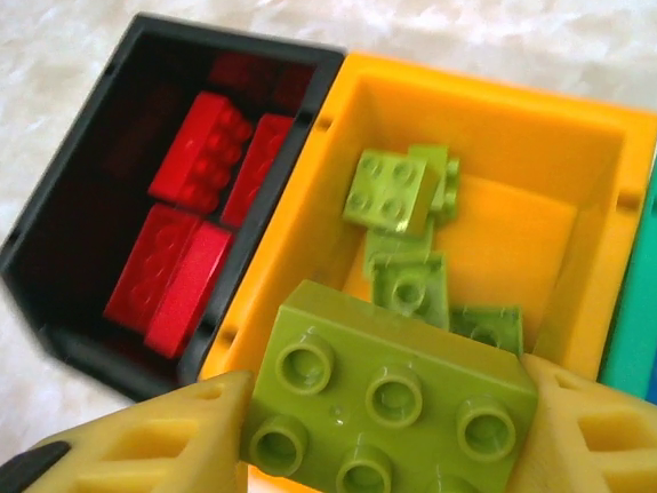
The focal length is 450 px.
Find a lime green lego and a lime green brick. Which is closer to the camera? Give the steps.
Lime green lego: at (374, 400), depth ≈ 7.5 cm
Lime green brick: at (409, 281), depth ≈ 18.6 cm
Compare the depths: 7.5 < 18.6
Closer to the camera: lime green lego
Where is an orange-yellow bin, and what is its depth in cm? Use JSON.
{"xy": [554, 175], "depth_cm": 19.7}
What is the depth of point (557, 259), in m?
0.21
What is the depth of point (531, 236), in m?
0.22
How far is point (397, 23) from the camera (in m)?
0.28
